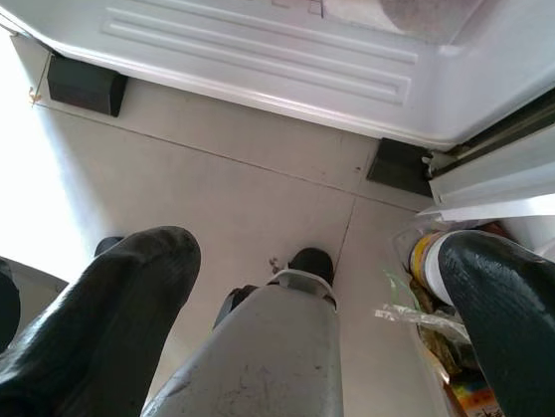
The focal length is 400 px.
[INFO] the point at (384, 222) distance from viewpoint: 23.3 inches.
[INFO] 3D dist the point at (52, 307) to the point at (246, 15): 20.7 inches.
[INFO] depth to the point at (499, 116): 14.2 inches.
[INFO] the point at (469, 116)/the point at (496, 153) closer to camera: The point at (496, 153).
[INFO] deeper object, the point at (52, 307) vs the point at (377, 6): The point at (377, 6).
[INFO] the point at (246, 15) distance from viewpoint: 20.4 inches.
